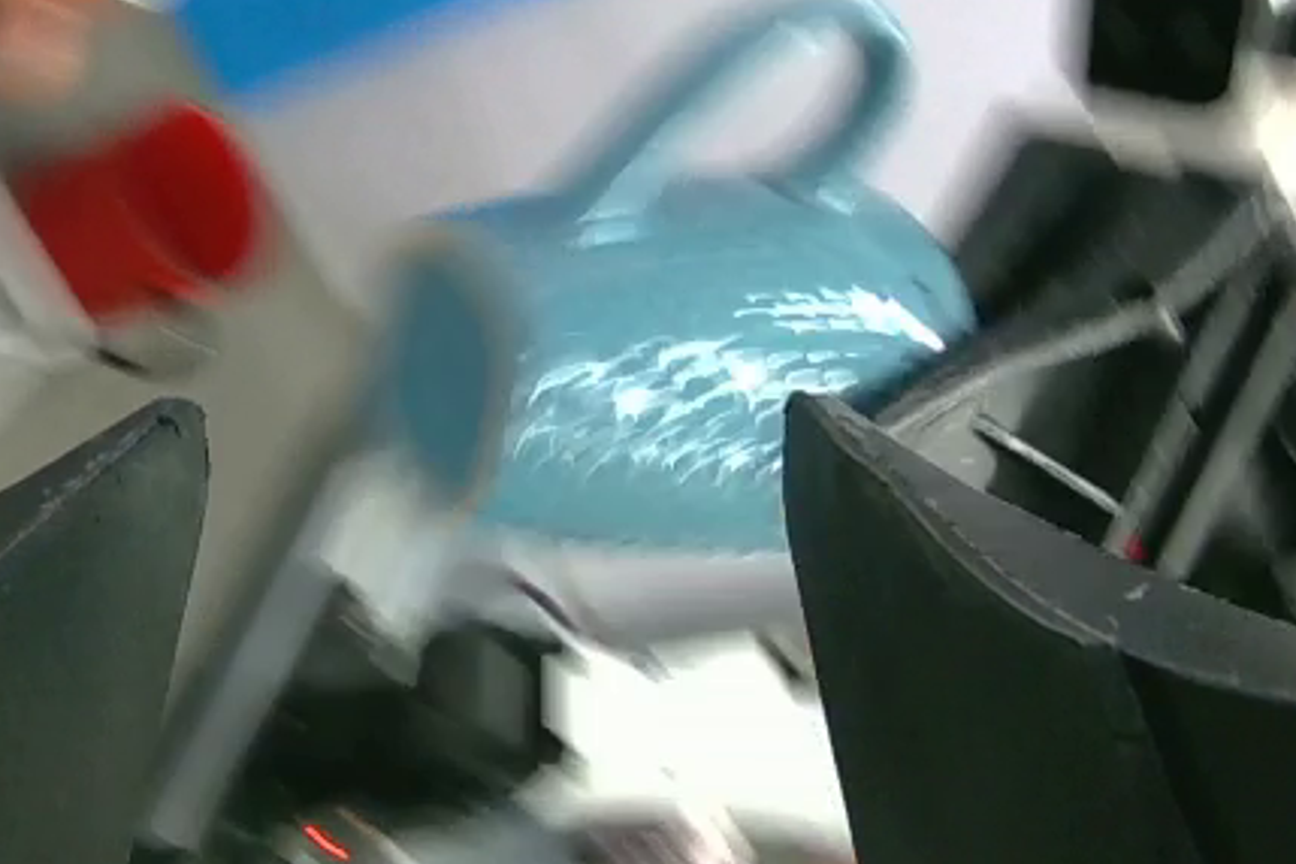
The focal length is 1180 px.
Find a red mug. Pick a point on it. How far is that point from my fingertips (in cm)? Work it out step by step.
Where the fingertips would meet: pixel (488, 423), depth: about 14.9 cm
Red mug: pixel (179, 206), depth: about 53.6 cm
Ahead = object depth - fingertip depth = 53.6 - 14.9 = 38.7 cm
Right of the fingertips: about -13.8 cm
Down from the fingertips: about -4.8 cm
Distance = sqrt(ahead^2 + right^2 + down^2) = sqrt(38.7^2 + (-13.8)^2 + (-4.8)^2) = 41.4 cm
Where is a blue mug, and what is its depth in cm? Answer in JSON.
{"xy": [678, 300], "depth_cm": 18.5}
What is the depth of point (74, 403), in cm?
53.0
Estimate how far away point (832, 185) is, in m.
0.221
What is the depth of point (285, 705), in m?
0.562
